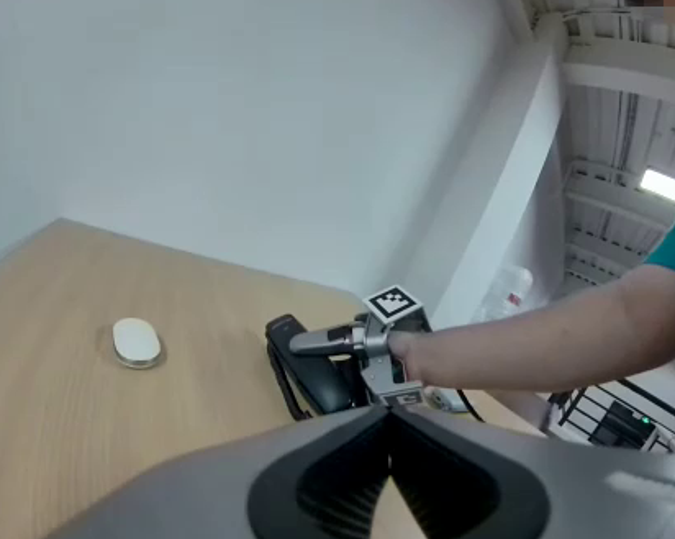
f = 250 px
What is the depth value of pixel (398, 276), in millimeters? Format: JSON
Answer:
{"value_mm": 1090}
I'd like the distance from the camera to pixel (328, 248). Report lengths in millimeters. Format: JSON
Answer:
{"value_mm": 851}
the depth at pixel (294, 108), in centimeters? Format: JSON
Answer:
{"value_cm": 62.1}
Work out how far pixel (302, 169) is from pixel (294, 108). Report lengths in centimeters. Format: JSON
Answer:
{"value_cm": 16.8}
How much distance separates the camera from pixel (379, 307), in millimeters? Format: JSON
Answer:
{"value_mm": 312}
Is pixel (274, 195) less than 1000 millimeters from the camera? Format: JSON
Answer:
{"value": true}
